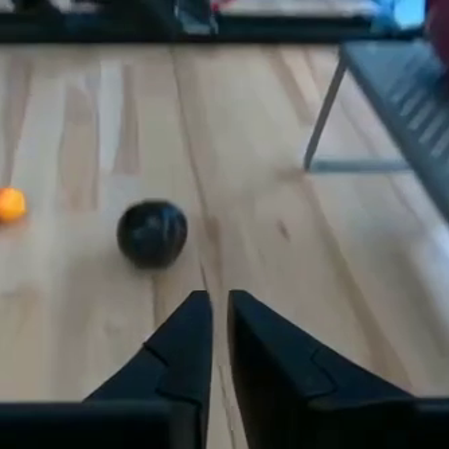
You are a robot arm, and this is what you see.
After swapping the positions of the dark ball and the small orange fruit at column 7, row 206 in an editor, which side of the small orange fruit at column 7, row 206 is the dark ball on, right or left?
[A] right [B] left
B
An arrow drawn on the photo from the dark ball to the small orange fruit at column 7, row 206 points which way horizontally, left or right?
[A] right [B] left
B
